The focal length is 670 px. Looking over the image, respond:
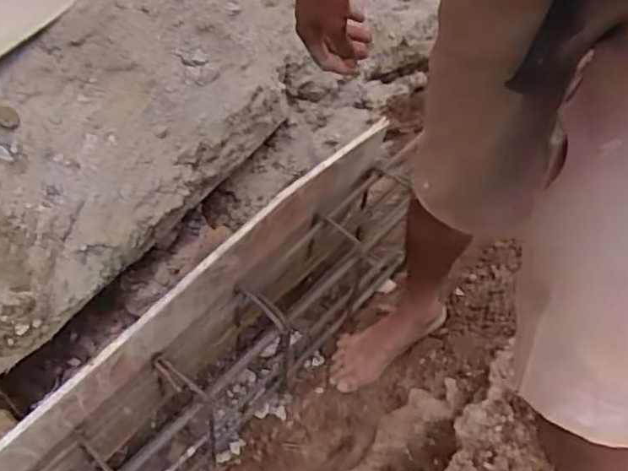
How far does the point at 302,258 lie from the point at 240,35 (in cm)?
39.5

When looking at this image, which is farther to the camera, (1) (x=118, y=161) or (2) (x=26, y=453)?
(1) (x=118, y=161)

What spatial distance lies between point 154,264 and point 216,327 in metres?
0.154

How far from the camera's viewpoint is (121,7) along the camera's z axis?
1062 millimetres

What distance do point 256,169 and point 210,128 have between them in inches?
8.18

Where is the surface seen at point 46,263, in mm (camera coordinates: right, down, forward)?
(-378, 40, 911)

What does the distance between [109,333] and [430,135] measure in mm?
600

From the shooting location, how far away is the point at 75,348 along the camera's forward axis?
1.027m

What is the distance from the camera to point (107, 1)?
1055 mm

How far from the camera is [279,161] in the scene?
127.3 cm

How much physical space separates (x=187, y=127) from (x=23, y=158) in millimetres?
255

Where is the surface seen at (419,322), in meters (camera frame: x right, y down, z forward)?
(0.176, 0.147, 1.149)

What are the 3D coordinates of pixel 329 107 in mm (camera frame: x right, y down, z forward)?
(27, -241, 1271)

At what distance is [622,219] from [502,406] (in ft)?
1.950

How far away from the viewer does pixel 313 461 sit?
1.056 metres

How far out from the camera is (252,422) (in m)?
1.115

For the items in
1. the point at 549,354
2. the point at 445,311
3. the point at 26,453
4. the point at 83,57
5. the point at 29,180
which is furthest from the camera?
the point at 445,311

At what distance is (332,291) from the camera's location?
1192 mm

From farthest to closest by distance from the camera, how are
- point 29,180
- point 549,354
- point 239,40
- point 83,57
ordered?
point 239,40, point 83,57, point 29,180, point 549,354

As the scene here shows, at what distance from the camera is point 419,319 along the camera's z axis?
3.753 ft

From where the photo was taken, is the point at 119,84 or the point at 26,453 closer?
the point at 26,453

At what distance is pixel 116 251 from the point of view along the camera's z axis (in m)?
0.952

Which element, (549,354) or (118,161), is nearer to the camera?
(549,354)
